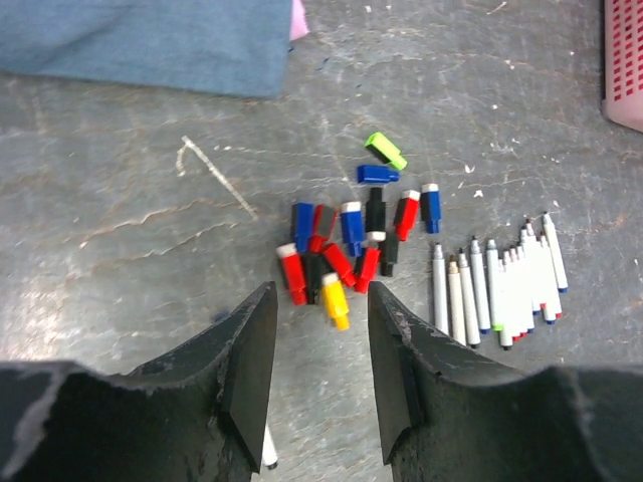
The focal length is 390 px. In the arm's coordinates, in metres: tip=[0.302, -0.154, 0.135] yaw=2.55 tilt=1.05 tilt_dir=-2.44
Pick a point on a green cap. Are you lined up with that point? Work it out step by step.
Green cap: pixel (378, 145)
Where the gripper would land if lowered straight down: (241, 288)
Offset right in the picture ≈ 0.098 m
Offset up in the picture ≈ 0.107 m
Picture right, in the arm's axes = (cos(yaw), sin(yaw)) = (cos(2.55), sin(2.55)) = (-0.830, 0.558)
Picture up, in the arm's axes = (-sin(yaw), cos(yaw)) = (-0.558, -0.830)
Move = offset right · picture right + offset up · picture up = 0.098 · (-0.830, 0.558) + 0.107 · (-0.558, -0.830) = (-0.141, -0.034) m
Goal = tip + move = (0.302, -0.154) + (-0.141, -0.034) = (0.161, -0.188) m
Length of the move = √((-0.141)² + (-0.034)²) = 0.145 m
Lined up (within 0.02 m)? 0.145 ≥ 0.02, so no
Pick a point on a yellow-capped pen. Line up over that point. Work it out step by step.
Yellow-capped pen: pixel (334, 295)
Where the gripper would land if lowered straight down: (241, 288)
Offset right in the picture ≈ 0.062 m
Offset up in the picture ≈ -0.006 m
Picture right, in the arm's axes = (cos(yaw), sin(yaw)) = (cos(2.55), sin(2.55)) = (-0.830, 0.558)
Picture up, in the arm's axes = (-sin(yaw), cos(yaw)) = (-0.558, -0.830)
Move = offset right · picture right + offset up · picture up = 0.062 · (-0.830, 0.558) + (-0.006) · (-0.558, -0.830) = (-0.048, 0.040) m
Goal = tip + move = (0.302, -0.154) + (-0.048, 0.040) = (0.254, -0.114) m
Length of the move = √((-0.048)² + 0.040²) = 0.062 m
Lined up already (within 0.02 m)? 0.062 ≥ 0.02, so no
